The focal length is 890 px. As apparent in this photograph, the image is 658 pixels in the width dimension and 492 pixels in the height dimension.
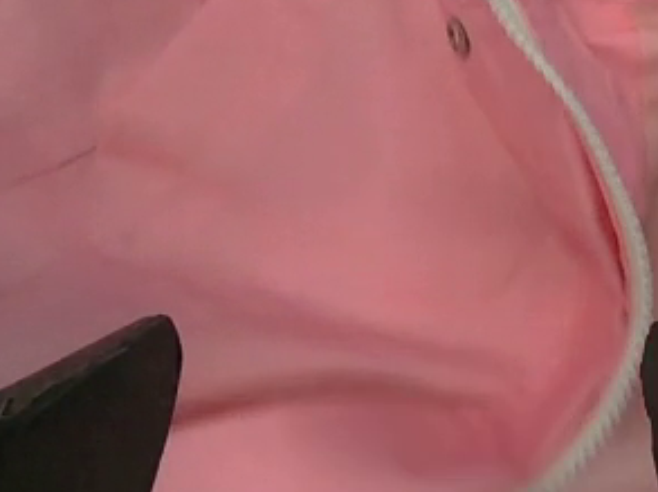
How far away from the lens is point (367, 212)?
0.843ft

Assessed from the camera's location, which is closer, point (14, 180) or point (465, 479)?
point (465, 479)

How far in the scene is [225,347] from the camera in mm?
258

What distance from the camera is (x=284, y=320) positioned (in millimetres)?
259

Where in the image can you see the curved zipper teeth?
(611, 180)

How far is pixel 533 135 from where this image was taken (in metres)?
0.23

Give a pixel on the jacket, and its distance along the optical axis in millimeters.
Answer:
(263,147), 270 millimeters

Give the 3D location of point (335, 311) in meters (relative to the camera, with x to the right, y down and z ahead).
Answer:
(0.002, 0.019, 0.257)

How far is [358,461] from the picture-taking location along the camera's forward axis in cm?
23.2

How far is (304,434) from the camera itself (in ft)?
0.78

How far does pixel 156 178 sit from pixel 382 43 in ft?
0.27

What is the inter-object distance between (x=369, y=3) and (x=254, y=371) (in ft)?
0.36

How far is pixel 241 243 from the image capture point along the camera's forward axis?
269mm

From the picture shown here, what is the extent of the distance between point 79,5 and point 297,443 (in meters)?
0.16

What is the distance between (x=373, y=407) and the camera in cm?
24.4

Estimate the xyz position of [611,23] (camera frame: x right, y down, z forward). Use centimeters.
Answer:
(7.8, -6.2, 23.6)

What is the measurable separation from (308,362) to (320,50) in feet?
0.29
